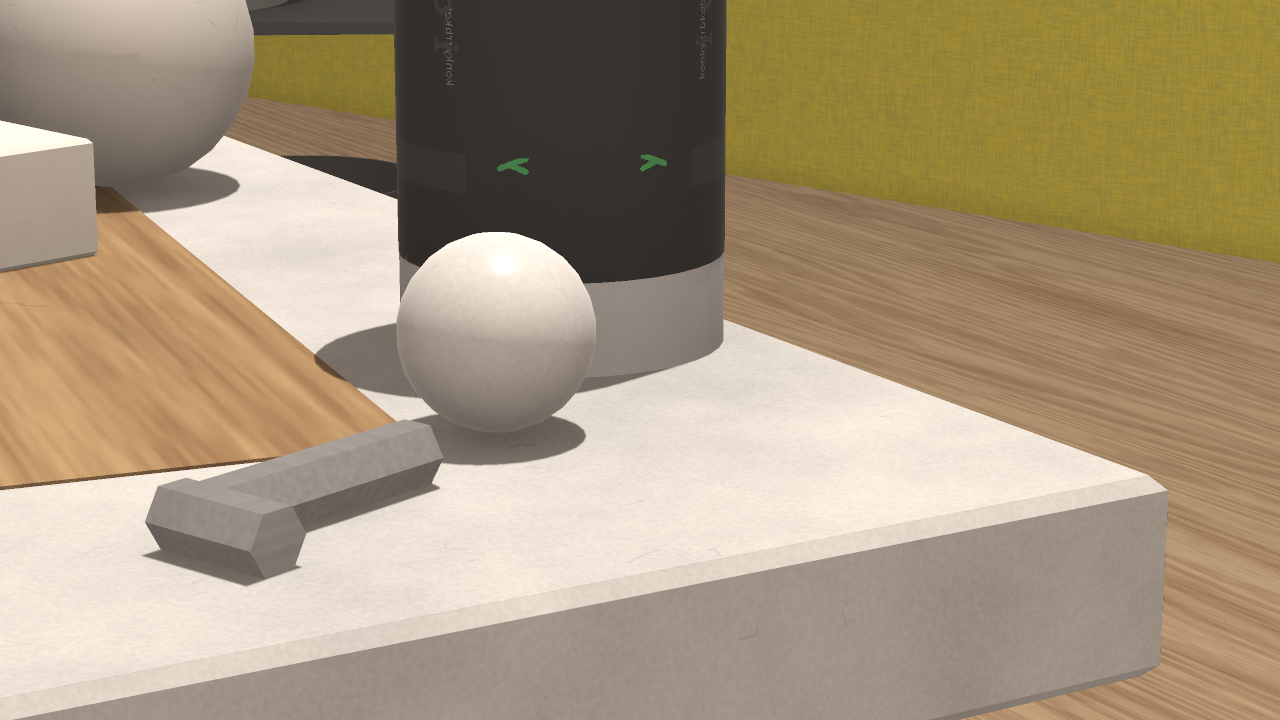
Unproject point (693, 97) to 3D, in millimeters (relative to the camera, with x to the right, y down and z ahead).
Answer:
(8, -41, 449)

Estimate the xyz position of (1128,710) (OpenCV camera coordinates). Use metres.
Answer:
(0.366, 0.263, 2.166)

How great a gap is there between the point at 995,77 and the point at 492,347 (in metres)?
3.569

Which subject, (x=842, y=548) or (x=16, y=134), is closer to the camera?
(x=842, y=548)

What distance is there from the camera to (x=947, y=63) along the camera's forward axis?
156.06 inches

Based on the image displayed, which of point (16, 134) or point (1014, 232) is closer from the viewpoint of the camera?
point (16, 134)

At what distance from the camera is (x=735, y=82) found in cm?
422.4

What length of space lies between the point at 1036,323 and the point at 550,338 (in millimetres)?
2994

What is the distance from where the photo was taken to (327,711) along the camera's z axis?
336 mm

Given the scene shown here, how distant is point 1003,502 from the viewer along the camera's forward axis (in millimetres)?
386

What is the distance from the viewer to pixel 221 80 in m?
0.580

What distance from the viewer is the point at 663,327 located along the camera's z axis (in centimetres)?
45.3

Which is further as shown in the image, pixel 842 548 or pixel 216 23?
pixel 216 23

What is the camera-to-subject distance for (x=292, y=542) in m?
0.358

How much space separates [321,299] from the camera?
1.646 feet

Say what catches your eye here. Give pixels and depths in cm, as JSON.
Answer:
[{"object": "ball", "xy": [496, 332], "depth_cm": 40.1}]

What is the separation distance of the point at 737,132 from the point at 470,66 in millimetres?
3813

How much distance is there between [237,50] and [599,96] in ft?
0.540
